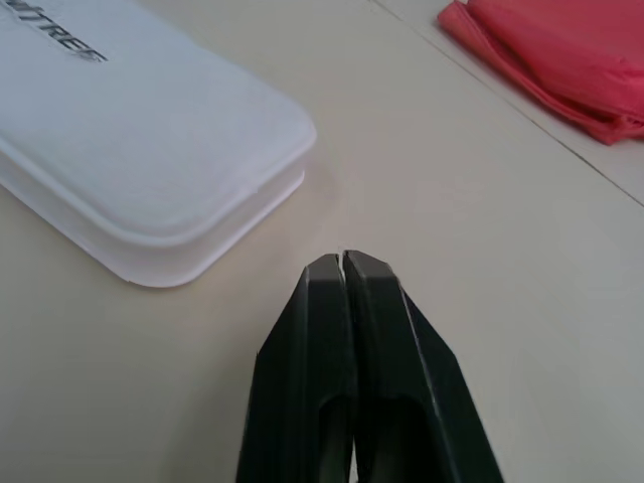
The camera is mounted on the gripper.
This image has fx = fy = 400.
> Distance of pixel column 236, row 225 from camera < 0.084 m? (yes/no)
No
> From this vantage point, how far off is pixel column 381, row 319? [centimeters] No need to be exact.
6 cm
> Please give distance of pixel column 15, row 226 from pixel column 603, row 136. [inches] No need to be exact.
12 in
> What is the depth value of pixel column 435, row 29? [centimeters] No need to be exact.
29 cm
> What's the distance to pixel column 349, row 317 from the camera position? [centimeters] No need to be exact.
7 cm
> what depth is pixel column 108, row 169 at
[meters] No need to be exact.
0.10 m
